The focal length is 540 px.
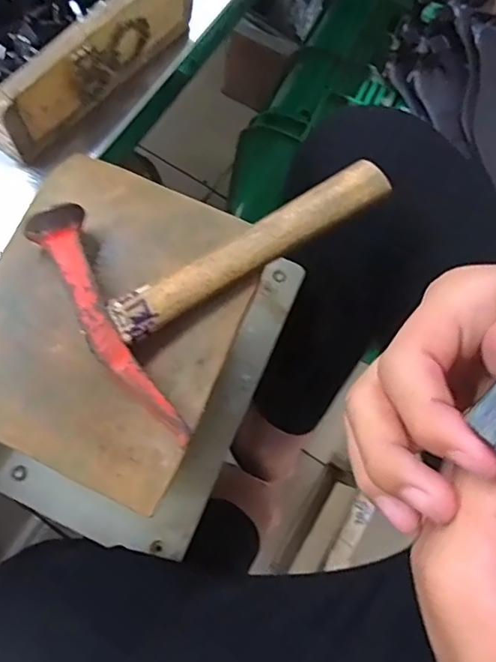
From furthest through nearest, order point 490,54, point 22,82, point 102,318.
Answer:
point 490,54 > point 22,82 > point 102,318

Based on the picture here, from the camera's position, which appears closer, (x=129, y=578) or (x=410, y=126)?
(x=129, y=578)

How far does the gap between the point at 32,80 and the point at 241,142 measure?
1.305 ft

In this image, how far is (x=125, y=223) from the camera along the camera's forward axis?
0.319 m

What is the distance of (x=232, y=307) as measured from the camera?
321 mm

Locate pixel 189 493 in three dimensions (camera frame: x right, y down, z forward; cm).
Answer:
(-4.8, 12.9, 43.9)

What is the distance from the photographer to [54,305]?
0.308 metres

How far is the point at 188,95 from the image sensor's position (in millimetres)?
1303

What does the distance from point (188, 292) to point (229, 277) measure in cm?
2.6

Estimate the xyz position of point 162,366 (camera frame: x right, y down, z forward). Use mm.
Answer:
(-49, 20, 308)

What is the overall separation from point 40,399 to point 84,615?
0.150 m

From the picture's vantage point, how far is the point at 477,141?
2.092 feet

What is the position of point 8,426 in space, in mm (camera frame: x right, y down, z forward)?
(-131, 52, 287)

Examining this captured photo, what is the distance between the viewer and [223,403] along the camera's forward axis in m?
0.466

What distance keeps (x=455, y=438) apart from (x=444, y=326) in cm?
4.7

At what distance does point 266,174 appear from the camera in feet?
2.236

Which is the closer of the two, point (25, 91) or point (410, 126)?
point (25, 91)

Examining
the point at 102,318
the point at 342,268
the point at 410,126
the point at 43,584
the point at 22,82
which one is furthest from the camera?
the point at 342,268

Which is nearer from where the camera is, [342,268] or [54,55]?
[54,55]

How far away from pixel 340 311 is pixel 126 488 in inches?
13.88

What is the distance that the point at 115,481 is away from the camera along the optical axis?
290 millimetres

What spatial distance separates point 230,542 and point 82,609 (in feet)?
0.772

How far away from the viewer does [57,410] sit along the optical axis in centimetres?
29.4
